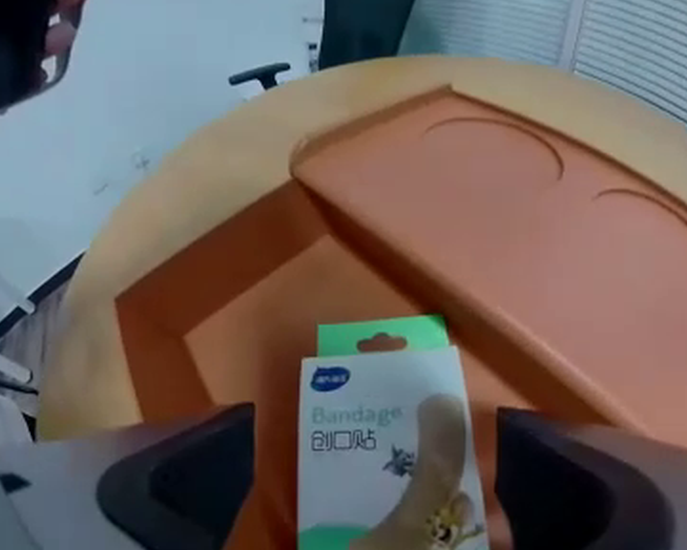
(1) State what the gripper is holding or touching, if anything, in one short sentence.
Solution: The gripper's fingers are on either side of the bandage box, but there are visible gaps, so it does not appear to be holding anything.
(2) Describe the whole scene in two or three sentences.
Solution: A white and green box of bandages is in an orange compartmented tray on a round, light wood-coloured table. Two dark gripper fingertips are on either side of the box at the bottom of the view. In the background there are a pale floor, part of a dark chair and some window blinds, and part of a hand holding a dark object shows at the top left.
(3) the spot at (x=220, y=211) further from lens than the spot at (x=619, y=113)
True or false?
Solution: False.
(4) Checking: how far is the orange container seen at (x=571, y=230) from my camera right now?
Solution: Somewhere near 11 cm.
(5) Tell which is farther away: the spot at (x=506, y=119) or the spot at (x=497, y=295).
Solution: That's the spot at (x=506, y=119).
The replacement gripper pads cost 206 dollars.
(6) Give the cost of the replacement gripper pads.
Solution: 206 dollars
(7) Tell me the distance between the camera and the spot at (x=241, y=243).
Solution: 17 cm or so.
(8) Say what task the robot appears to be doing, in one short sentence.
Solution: It appears to be picking up a box of bandages from an orange tray or placing it there.
